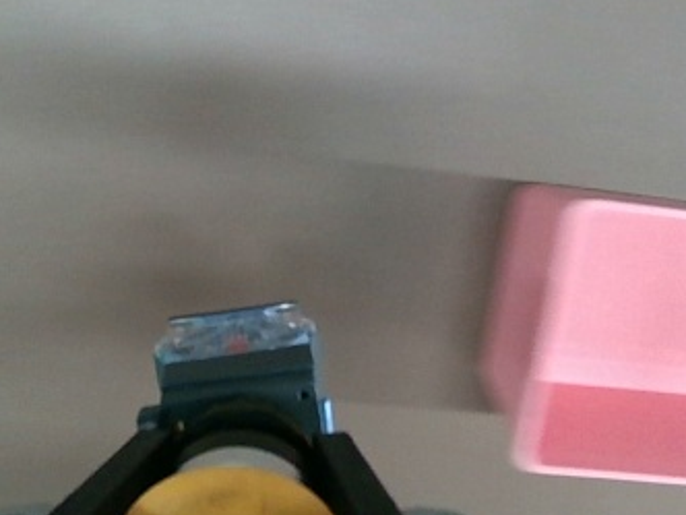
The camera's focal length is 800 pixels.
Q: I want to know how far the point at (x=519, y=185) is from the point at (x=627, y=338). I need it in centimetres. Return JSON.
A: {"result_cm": 9.4}
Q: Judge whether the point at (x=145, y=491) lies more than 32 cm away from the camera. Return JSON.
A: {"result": false}
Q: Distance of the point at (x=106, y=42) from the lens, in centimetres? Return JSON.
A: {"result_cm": 31.6}
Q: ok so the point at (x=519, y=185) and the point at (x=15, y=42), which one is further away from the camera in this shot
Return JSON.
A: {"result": "point at (x=519, y=185)"}
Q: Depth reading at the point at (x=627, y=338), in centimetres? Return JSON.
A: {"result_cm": 39.0}
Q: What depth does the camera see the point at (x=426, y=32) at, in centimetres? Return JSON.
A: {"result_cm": 33.6}
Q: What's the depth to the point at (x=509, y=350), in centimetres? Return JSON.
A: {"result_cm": 35.4}
